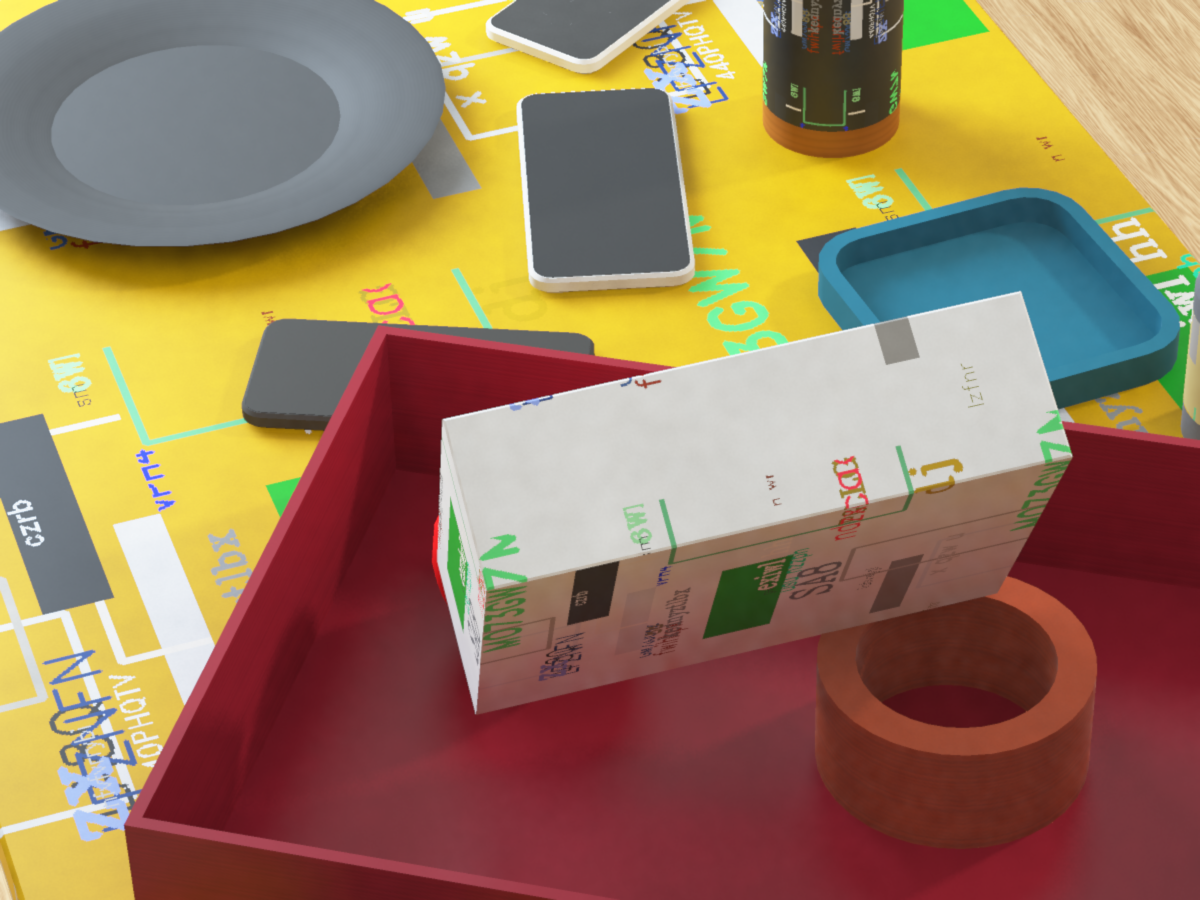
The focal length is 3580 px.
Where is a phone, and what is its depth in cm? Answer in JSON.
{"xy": [603, 191], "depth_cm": 167.0}
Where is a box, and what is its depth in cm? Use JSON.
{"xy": [744, 500], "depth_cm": 120.6}
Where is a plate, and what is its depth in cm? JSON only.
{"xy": [207, 114], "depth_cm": 173.6}
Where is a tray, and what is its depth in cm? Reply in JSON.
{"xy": [1005, 252], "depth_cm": 163.4}
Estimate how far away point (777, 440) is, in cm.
121.4
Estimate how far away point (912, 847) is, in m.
1.339
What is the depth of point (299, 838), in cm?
134.9
